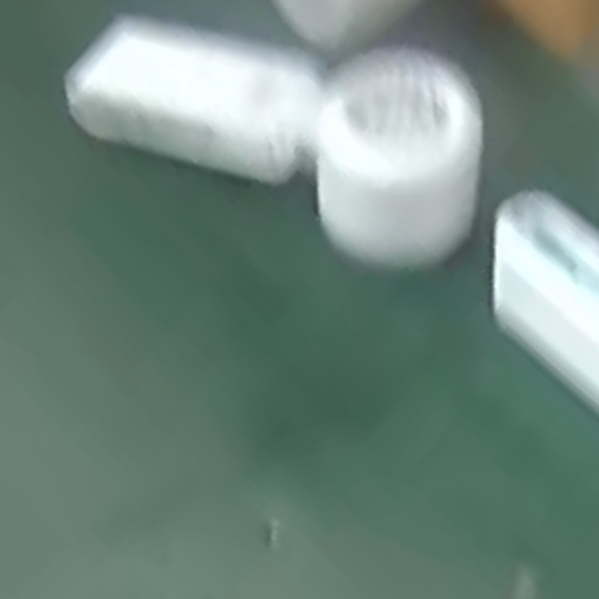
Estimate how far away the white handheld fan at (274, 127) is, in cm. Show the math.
Endpoints: (66, 101), (482, 150)
Actual size ≈ 15.8 cm
Size in pixels = sqrt((482 - 66)^2 + (150 - 101)^2) = 419 px
Focal length ≈ 1400 px
Distance from the camera = focal length * actual size / size in pixels = 1400 * 15.8 / 419 = 52.8 cm
